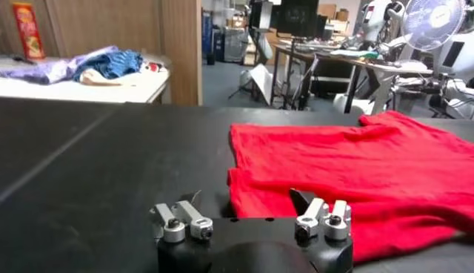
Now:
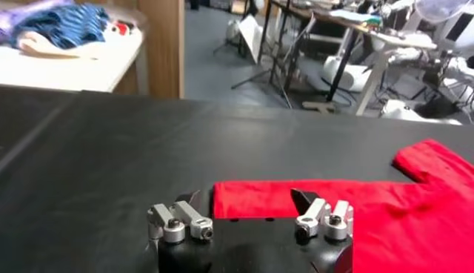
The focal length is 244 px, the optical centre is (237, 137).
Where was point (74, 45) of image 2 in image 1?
[118, 76]
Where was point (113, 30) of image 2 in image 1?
[146, 68]
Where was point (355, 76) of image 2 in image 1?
[365, 109]
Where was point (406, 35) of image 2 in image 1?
[402, 64]
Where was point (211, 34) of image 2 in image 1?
[226, 83]
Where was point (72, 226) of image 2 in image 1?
[126, 165]
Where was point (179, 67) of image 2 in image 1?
[198, 97]
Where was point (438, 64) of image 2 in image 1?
[436, 86]
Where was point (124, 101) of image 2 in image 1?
[157, 107]
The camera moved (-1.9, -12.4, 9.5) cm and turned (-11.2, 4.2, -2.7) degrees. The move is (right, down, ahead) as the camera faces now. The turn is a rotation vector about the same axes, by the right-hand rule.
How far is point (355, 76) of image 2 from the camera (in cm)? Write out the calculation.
Match in image 1: (365, 109)
Lens distortion: small
Corrected for the turn = (365, 109) rotated by (11.2, -4.2, 2.7) degrees = (350, 67)
Parallax in y = 67 − 76 = -9 px, too small to triangulate
Depth by eye ≈ 259.5 cm
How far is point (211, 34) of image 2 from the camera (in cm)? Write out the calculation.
Match in image 1: (226, 83)
Lens distortion: small
Corrected for the turn = (226, 83) rotated by (11.2, -4.2, 2.7) degrees = (211, 29)
Parallax in y = 29 − 34 = -5 px, too small to triangulate
Depth by eye ≈ 391.1 cm
